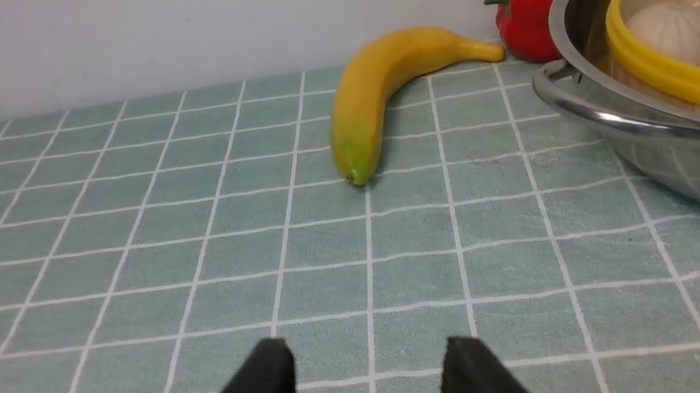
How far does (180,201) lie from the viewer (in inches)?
17.37

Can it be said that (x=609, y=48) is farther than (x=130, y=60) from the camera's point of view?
No

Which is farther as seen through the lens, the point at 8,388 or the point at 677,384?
the point at 8,388

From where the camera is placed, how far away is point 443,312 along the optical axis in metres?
0.337

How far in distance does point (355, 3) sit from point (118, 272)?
26.0cm

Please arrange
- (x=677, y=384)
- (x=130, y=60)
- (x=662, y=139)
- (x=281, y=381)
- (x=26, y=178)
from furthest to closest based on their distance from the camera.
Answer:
(x=130, y=60) > (x=26, y=178) > (x=662, y=139) > (x=677, y=384) > (x=281, y=381)

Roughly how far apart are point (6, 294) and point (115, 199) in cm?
8.7

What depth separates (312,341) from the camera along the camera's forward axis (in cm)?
33.5

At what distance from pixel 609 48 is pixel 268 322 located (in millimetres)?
239

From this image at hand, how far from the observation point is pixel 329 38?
1.795 ft

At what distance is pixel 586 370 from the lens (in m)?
0.300

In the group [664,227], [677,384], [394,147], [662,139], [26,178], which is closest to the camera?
[677,384]

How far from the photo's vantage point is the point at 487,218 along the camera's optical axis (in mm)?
387

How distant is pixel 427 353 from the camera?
31.9 centimetres

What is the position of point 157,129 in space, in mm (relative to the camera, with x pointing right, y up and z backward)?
(-135, 47, -519)

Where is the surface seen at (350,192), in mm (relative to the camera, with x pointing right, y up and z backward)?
(0, 3, -424)

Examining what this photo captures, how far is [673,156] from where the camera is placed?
338 millimetres

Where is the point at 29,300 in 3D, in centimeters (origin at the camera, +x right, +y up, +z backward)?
(-16.9, -5.5, -38.9)

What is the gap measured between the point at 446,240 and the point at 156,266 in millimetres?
156

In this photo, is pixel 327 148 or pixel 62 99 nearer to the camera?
pixel 327 148

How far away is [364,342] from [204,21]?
301 mm

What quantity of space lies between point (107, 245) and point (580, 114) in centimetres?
26.3

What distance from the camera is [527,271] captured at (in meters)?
0.350
